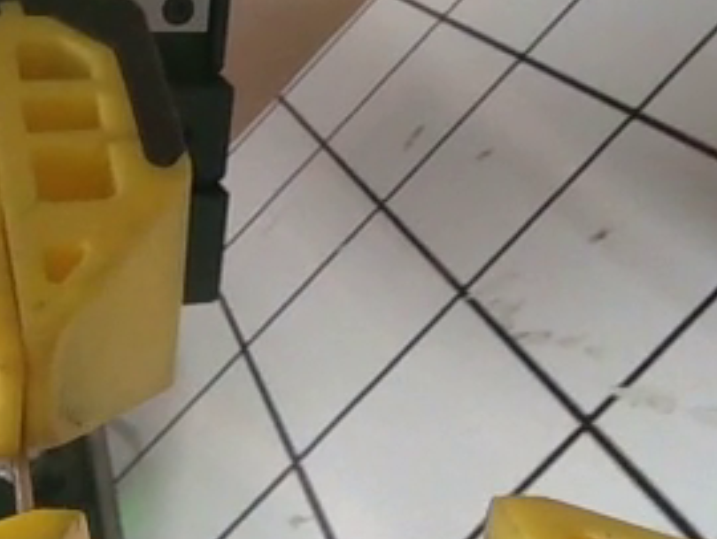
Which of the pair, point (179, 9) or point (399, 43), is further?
point (399, 43)

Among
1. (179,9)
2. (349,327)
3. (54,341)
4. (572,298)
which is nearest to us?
(54,341)

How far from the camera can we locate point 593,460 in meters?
0.345

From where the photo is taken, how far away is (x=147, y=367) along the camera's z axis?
0.131 m

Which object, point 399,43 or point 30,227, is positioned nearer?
point 30,227

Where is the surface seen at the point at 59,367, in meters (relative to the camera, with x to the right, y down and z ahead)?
(-0.032, 0.010, 0.110)

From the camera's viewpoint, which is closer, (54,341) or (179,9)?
(54,341)

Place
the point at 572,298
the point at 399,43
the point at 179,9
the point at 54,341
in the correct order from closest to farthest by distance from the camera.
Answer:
the point at 54,341 < the point at 179,9 < the point at 572,298 < the point at 399,43

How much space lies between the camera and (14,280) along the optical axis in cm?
11.2

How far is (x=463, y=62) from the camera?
1.823 ft

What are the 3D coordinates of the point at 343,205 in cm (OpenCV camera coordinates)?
(-0.8, -3.4, 55.2)

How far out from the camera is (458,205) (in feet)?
1.575

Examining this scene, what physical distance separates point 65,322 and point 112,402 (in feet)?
0.059

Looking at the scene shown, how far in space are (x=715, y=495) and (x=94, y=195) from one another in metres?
0.235

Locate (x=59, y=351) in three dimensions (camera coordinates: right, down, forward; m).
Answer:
(-0.032, 0.009, 0.109)

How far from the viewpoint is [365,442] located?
1.400ft

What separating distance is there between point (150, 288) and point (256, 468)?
352mm

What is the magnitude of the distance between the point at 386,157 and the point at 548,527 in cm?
47.3

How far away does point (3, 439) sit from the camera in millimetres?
110

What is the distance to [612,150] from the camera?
428 mm

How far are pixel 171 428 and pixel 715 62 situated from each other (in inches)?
12.16

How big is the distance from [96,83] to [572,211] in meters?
0.308

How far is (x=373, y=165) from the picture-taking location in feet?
1.820
